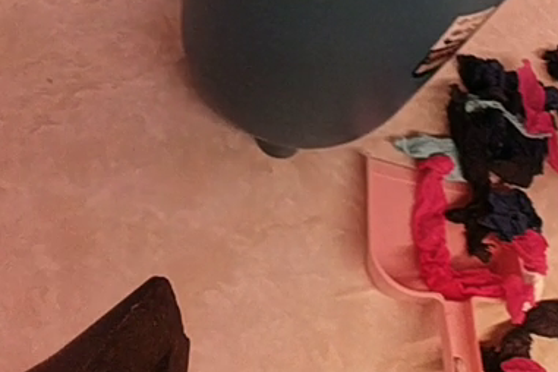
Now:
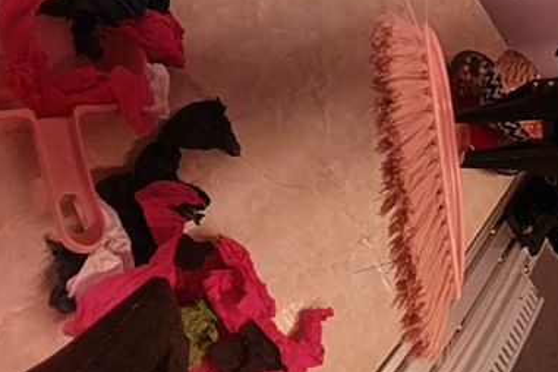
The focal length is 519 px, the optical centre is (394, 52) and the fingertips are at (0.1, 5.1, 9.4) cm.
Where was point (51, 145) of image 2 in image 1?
[452, 321]
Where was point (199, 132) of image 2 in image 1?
[547, 324]
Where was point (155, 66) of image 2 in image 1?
[534, 274]
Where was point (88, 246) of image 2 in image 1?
out of view
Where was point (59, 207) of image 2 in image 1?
[452, 365]
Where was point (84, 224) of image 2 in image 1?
out of view
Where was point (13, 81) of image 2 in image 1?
[429, 270]
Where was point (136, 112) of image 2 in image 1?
[517, 307]
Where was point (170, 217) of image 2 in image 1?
out of view
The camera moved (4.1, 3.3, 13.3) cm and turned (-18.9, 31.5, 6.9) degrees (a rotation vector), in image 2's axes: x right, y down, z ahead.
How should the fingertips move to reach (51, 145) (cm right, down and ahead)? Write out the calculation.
Match in image 1: (452, 321)
Lens distortion: too large to triangulate
Depth by eye: about 23.3 cm
Right of the camera: about -18.4 cm
Down from the camera: about 5.0 cm
From the fingertips = (right, down, depth) - fingertips = (-18.4, 5.0, 23.3) - (0.1, 5.1, 9.4) = (-18.5, -0.1, 13.9) cm
Between the fingers? no
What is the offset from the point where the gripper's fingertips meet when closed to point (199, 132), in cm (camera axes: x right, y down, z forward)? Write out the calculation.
Match in image 1: (547, 324)
Lens distortion: too large to triangulate
Depth by eye: about 33.0 cm
Right of the camera: about -13.1 cm
Down from the camera: about 5.4 cm
From the fingertips = (right, down, depth) - fingertips = (-13.1, 5.4, 33.0) - (0.1, 5.1, 9.4) = (-13.2, 0.3, 23.6) cm
Between the fingers? no
